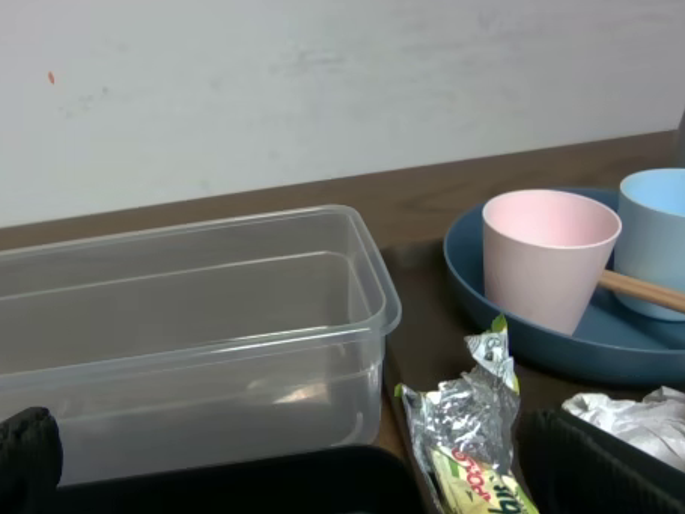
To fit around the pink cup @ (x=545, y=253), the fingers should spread 6.8 cm.
